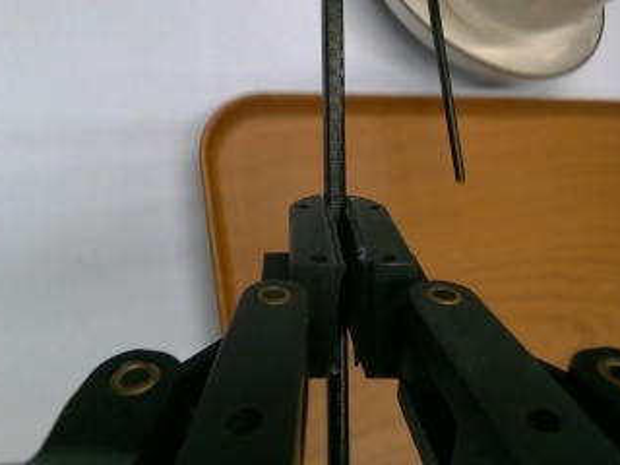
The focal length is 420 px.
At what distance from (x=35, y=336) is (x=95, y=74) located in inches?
4.47

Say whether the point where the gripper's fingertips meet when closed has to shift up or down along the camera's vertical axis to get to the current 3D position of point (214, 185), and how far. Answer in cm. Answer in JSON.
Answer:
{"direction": "up", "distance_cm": 2.3}

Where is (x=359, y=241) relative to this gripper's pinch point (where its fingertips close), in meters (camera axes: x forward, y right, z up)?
(-0.026, 0.001, 0.000)

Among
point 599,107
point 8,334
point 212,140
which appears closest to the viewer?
point 8,334

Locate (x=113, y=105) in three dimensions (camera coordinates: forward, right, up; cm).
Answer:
(18.5, -8.7, 5.6)

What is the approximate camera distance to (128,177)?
0.588ft

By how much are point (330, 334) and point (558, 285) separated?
0.694 ft

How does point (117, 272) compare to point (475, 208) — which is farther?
point (475, 208)

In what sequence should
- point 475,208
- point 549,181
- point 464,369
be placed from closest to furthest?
point 464,369
point 475,208
point 549,181

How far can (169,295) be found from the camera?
174 millimetres

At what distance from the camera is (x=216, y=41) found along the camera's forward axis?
0.213 m

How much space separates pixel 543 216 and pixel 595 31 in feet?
0.431

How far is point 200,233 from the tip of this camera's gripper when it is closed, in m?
0.093

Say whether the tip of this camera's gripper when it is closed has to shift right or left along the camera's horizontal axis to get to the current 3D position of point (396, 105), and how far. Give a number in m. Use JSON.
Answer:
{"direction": "right", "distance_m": 0.038}

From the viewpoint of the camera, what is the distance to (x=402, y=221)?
21.5cm

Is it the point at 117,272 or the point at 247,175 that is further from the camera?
the point at 247,175

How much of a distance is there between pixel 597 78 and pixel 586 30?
0.051 metres

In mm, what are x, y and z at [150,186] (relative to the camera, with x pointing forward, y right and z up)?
(182, -69, 20)

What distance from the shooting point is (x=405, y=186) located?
0.221m

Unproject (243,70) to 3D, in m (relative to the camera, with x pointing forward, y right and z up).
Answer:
(0.214, -0.034, 0.083)

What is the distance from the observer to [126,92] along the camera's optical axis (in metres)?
0.189

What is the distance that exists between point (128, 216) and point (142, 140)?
36 millimetres

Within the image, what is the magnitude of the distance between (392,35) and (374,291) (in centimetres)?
22.2

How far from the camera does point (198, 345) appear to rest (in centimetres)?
17.3

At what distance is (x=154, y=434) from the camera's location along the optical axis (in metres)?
0.051

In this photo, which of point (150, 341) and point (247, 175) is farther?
point (247, 175)

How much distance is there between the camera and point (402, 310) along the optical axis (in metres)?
0.078
